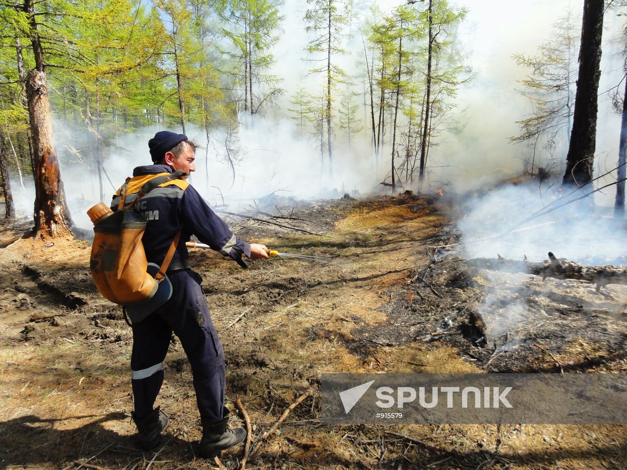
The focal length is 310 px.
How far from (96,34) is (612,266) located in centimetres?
1647

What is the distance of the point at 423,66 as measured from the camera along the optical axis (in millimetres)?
26172

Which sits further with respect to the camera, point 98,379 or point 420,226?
point 420,226

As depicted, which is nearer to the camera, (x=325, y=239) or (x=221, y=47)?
(x=325, y=239)

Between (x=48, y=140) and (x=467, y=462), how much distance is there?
431 inches

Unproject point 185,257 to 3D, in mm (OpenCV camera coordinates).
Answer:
(-933, 166, 2264)

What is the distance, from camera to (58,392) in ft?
9.45

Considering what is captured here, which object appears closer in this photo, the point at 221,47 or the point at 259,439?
the point at 259,439

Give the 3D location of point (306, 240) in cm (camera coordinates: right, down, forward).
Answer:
(-20, 17, 878)

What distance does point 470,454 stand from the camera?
217 cm

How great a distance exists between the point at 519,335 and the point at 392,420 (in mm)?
1818

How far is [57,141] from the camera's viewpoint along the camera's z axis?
16375mm

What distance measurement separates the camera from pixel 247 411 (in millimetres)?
2662

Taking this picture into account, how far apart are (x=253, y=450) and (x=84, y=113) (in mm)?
24493

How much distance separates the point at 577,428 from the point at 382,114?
26.2 metres

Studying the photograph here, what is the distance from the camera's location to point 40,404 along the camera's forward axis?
272 cm

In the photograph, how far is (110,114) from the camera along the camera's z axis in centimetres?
2056

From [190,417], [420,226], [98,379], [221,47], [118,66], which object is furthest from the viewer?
[221,47]

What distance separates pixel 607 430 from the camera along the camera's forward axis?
7.26 feet

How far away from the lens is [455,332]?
143 inches

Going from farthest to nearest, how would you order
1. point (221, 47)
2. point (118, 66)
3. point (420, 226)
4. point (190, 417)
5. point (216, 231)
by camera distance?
point (221, 47) → point (420, 226) → point (118, 66) → point (190, 417) → point (216, 231)

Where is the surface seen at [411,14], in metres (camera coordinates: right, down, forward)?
(5.24, -11.75, 16.62)

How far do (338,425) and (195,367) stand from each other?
48.4 inches
